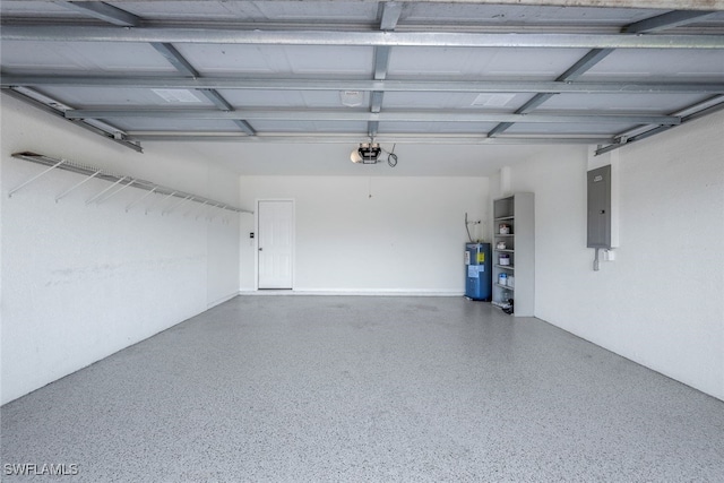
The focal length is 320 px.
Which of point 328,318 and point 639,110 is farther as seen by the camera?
point 328,318

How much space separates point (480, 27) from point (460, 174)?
15.6ft

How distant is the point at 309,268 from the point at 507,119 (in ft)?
16.2

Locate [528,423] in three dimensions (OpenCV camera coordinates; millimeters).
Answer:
(1096, 1196, 2098)

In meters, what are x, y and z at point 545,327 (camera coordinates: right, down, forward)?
(2.49, 1.17, 4.34)

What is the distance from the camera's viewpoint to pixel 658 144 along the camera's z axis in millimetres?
2947

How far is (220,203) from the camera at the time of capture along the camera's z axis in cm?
523

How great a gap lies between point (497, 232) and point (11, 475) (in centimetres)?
606

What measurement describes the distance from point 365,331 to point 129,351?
263 cm

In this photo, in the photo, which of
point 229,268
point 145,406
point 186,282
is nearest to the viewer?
point 145,406

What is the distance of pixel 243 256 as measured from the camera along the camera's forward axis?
6.73m

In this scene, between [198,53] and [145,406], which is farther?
[145,406]

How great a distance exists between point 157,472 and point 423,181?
597 cm

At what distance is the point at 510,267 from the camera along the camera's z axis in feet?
17.5

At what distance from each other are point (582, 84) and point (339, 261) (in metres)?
5.14

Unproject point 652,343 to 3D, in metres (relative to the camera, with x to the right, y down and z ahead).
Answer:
(2.70, 0.95, 2.98)

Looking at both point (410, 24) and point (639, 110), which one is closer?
point (410, 24)

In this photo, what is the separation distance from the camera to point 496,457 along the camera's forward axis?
1.79 metres

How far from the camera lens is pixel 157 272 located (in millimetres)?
3959

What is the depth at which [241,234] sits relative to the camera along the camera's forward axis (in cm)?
674

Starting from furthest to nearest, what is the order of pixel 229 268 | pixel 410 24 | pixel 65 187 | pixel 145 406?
pixel 229 268
pixel 65 187
pixel 145 406
pixel 410 24

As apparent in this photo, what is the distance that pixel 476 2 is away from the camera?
1257 millimetres

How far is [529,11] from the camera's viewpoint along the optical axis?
157 cm
